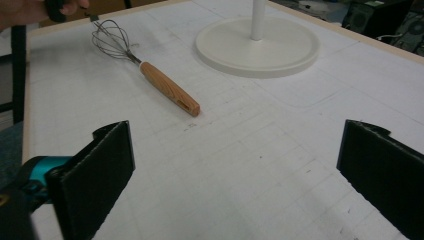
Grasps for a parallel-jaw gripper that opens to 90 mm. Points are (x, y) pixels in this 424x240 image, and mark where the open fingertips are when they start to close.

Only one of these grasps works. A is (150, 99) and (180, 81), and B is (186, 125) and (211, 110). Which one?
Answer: A

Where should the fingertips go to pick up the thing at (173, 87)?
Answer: [[154, 97], [179, 84]]

